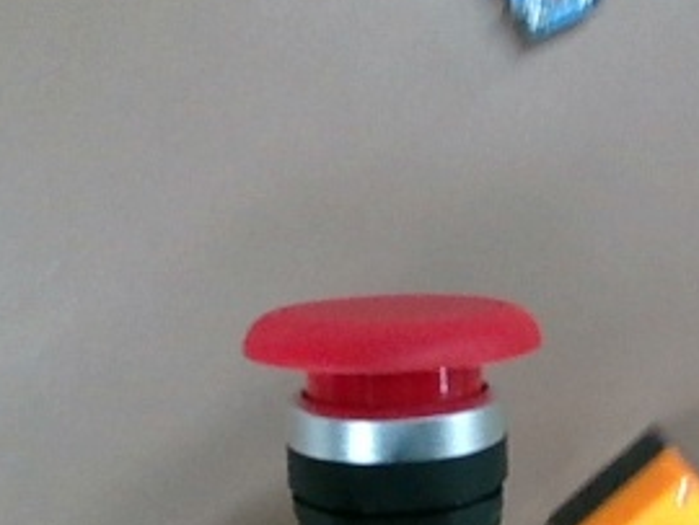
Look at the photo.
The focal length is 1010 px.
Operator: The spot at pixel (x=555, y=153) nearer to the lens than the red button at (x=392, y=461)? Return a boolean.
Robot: False
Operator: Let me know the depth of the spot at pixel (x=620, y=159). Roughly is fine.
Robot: Approx. 44 cm.
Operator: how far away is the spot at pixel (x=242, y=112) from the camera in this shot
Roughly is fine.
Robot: Approx. 45 cm.
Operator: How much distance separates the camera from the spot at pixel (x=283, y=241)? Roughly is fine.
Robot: Approx. 46 cm.
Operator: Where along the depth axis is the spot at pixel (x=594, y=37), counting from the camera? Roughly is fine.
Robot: Approx. 43 cm.
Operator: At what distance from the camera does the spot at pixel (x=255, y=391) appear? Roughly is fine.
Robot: Approx. 48 cm.
